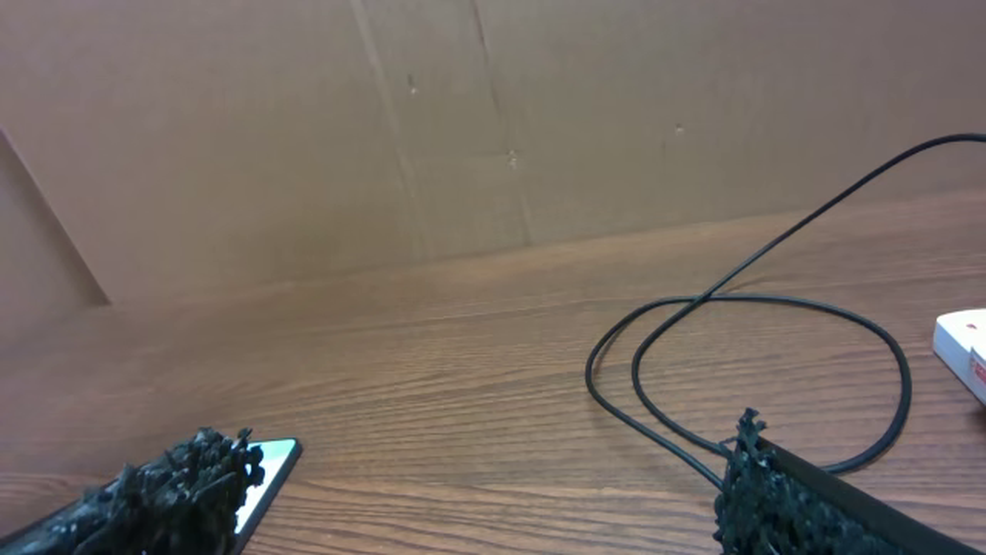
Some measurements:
How far from the tips of my gripper is the phone near column 282, row 449?
[A] 8.7 cm
[B] 36.0 cm
[C] 17.7 cm
[D] 73.4 cm

B

